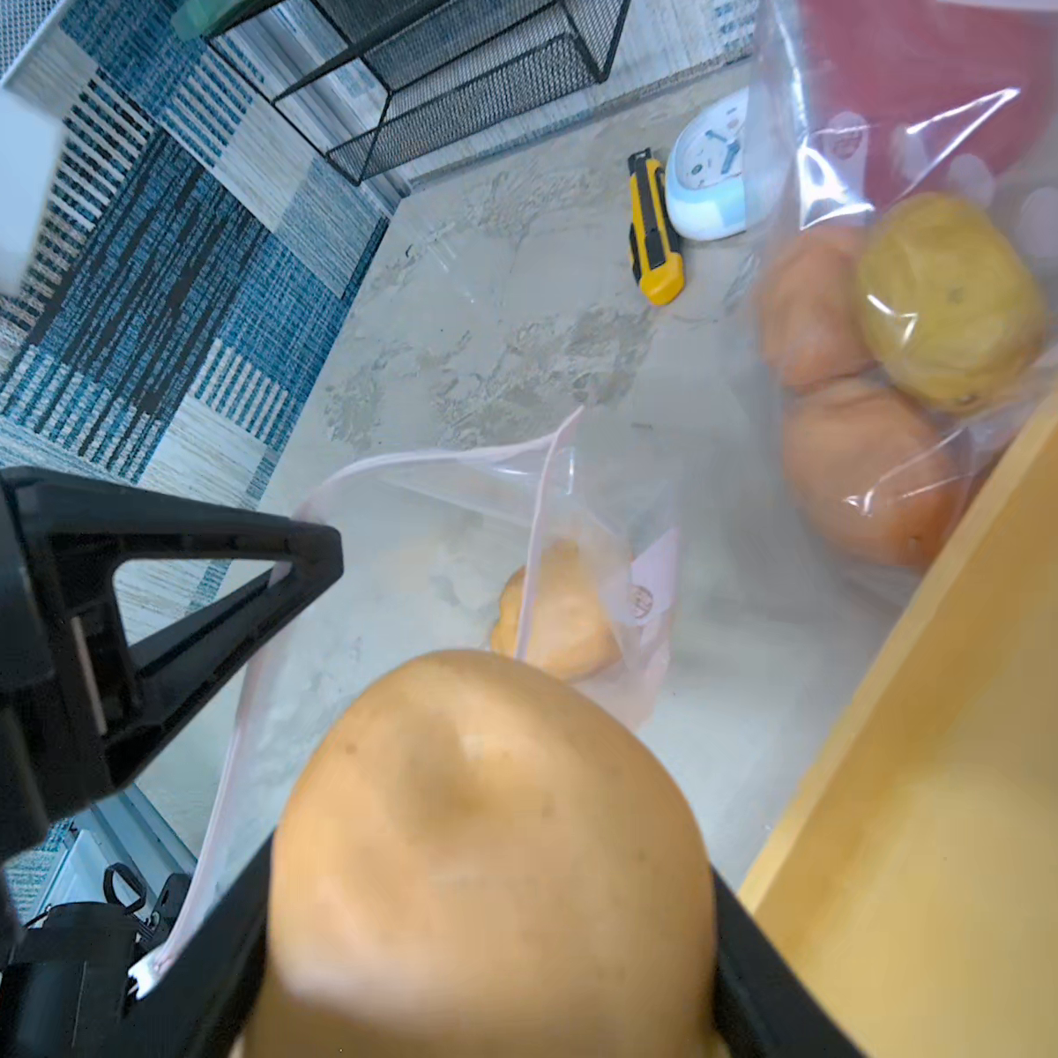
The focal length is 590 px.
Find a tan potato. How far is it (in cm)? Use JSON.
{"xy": [494, 890], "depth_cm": 6.4}
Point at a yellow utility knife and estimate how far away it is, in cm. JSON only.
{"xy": [658, 251], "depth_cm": 43.1}
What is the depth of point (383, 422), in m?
0.59
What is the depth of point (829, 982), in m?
0.23
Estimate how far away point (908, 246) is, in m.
0.24
